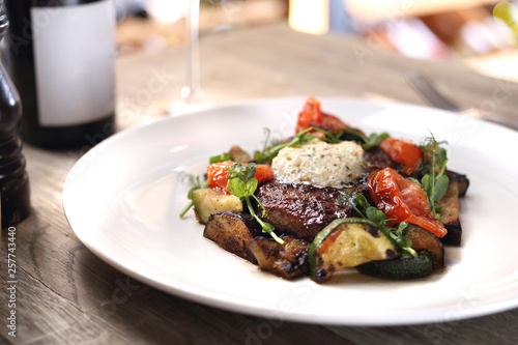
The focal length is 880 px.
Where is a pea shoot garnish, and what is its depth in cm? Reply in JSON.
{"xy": [434, 173], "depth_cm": 58.0}
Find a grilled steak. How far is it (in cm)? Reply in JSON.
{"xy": [305, 206], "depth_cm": 51.2}
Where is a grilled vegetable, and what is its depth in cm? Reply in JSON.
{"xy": [347, 247], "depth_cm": 47.6}
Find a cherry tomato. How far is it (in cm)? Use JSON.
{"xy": [403, 201], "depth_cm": 52.6}
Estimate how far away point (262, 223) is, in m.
0.511
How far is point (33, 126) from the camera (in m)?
0.667
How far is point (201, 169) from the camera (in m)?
0.611
